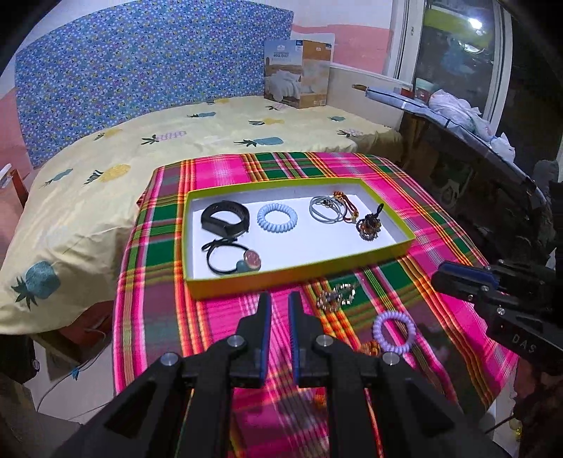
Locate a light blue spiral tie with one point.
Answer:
[277,217]

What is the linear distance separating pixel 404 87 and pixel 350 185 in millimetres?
1214

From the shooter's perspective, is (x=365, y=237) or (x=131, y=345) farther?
(x=365, y=237)

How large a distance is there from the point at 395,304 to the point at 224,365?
0.215 metres

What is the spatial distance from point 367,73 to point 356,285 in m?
1.490

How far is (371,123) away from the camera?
1.132m

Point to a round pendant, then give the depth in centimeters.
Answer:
(252, 259), 22.3 centimeters

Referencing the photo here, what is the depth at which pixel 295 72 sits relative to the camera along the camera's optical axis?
109.1cm

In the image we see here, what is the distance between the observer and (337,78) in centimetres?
118.6

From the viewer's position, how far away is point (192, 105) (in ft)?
3.659

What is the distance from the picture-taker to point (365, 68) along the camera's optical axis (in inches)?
40.91

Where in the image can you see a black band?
[225, 218]

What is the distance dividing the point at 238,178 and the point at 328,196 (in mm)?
158

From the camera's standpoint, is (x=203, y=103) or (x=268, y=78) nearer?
(x=203, y=103)

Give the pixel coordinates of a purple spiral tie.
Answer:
(393,333)

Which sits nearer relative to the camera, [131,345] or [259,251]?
[131,345]

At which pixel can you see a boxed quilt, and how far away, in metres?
(299, 76), 1.092 metres

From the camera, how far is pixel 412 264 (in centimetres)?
25.8

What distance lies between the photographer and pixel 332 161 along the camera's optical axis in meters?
0.458

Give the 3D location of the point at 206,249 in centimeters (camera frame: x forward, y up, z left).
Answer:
(24.3, -0.9, 8.4)

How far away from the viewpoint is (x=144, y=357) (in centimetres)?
14.6

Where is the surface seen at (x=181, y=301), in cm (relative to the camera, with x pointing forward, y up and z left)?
(19.4, -5.8, 9.6)

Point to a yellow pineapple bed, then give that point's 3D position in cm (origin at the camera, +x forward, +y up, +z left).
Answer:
[176,141], at (69.6, 38.3, 38.9)
